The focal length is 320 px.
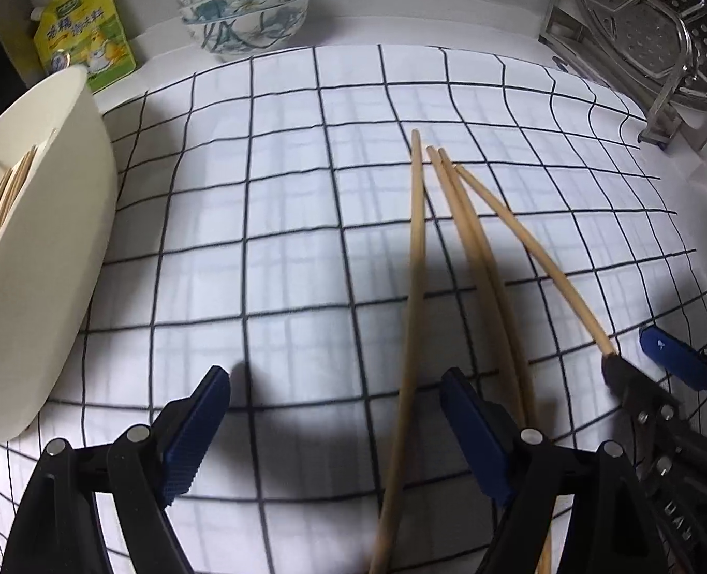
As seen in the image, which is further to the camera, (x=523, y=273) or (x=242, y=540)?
(x=523, y=273)

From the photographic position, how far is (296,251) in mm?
144

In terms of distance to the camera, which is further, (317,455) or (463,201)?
(463,201)

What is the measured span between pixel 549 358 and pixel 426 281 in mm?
71

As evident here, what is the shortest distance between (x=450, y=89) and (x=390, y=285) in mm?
164

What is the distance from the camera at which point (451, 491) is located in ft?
0.34

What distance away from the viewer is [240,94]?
0.18 m

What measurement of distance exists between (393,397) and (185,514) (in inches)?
4.07

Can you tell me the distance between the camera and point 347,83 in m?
0.19

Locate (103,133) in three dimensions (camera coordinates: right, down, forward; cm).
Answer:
(-14.7, -9.2, 12.7)

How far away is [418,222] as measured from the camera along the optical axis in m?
0.15

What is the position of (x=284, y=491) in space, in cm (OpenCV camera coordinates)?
(-2.6, 8.0, 10.3)

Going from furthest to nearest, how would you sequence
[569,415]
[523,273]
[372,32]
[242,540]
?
[372,32] → [523,273] → [569,415] → [242,540]

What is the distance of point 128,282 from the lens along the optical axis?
5.31 inches

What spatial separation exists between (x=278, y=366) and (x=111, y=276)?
0.356 ft

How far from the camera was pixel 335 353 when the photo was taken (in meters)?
0.13

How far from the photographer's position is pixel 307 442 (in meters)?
0.11

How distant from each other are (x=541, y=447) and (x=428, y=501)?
0.06 metres

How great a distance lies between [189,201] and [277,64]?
0.12 meters

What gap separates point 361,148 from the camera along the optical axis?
0.562 feet

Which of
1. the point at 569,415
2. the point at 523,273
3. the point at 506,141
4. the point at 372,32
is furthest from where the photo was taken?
the point at 372,32

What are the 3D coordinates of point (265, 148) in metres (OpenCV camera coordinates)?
(-0.052, -0.083, 0.171)

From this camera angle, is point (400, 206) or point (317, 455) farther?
point (400, 206)
